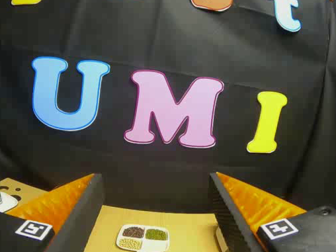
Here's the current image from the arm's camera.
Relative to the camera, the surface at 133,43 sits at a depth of 754 mm.
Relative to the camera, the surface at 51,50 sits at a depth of 737 mm.
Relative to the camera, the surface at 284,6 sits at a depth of 768 mm.
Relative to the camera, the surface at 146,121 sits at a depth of 807 mm.
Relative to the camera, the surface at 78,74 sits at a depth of 762 mm.
